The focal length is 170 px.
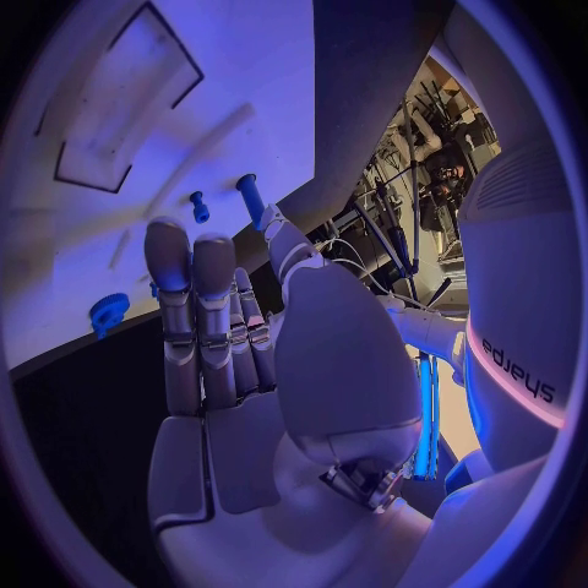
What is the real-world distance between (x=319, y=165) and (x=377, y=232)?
478 mm

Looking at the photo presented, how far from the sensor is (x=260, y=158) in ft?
0.442

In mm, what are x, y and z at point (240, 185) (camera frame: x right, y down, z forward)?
(-47, -83, 142)

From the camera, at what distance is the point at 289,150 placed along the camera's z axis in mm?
149

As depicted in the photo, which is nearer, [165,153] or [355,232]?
[165,153]

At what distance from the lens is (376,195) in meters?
0.698

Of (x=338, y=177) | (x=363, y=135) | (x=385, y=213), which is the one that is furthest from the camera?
(x=385, y=213)

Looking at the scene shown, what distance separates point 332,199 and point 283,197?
0.713 feet

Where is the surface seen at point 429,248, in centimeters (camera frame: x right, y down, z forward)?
(268.4, -69.8, 244.8)

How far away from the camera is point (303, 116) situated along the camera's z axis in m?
0.114

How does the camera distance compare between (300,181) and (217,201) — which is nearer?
(217,201)

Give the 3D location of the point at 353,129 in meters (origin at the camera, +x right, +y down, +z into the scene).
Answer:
(0.082, -0.170, 0.163)

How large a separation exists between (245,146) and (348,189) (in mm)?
375

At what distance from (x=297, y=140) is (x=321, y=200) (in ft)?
0.802

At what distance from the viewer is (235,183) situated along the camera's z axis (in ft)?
0.466

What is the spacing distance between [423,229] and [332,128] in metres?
3.442

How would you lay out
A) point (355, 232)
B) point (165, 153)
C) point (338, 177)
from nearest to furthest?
point (165, 153) → point (338, 177) → point (355, 232)

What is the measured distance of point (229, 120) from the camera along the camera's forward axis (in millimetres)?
83

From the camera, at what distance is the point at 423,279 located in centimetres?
256.1

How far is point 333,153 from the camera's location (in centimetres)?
20.2

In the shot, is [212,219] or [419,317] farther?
[419,317]

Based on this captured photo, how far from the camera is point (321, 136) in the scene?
154 millimetres

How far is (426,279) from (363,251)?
2.277 m
